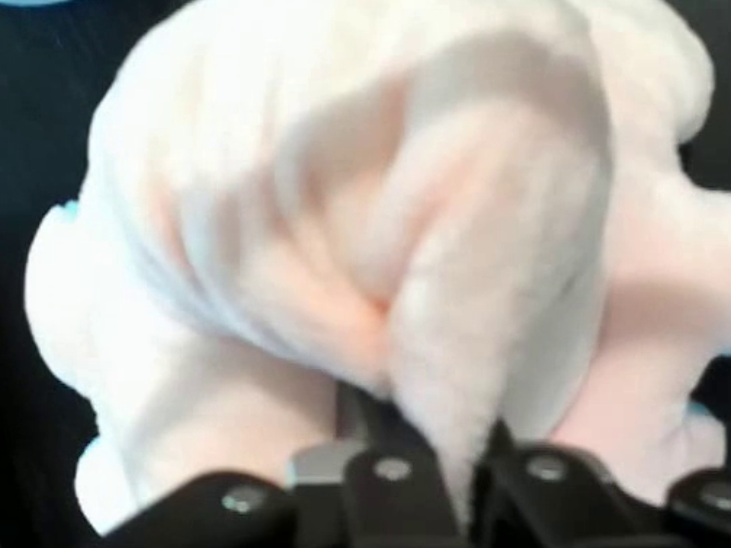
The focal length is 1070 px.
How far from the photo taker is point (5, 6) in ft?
0.98

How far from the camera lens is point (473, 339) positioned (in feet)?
0.47

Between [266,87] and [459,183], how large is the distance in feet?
0.10

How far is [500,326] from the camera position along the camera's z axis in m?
0.15

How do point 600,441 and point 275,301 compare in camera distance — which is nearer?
point 275,301

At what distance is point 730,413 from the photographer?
250mm

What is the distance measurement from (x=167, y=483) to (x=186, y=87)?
0.196 ft

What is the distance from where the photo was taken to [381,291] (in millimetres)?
149

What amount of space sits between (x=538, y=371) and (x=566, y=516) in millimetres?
37

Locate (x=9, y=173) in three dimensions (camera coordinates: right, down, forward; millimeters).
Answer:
(-102, -29, 298)

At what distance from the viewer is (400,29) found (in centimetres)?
14.8

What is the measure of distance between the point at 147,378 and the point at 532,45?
2.89 inches

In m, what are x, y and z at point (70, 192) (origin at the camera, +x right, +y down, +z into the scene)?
(-0.083, -0.023, 0.292)

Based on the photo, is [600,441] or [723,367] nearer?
[600,441]

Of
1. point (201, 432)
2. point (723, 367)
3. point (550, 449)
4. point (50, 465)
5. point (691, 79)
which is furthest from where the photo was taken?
point (50, 465)

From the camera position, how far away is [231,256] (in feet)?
0.49

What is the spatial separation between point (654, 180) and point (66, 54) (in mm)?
181

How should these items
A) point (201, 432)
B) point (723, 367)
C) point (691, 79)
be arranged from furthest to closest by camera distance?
point (723, 367)
point (691, 79)
point (201, 432)

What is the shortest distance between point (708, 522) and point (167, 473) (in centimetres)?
7.7

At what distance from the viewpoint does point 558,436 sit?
17.0 centimetres

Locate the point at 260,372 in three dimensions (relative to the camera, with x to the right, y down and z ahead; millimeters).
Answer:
(-16, 15, 161)

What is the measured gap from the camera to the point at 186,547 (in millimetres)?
108
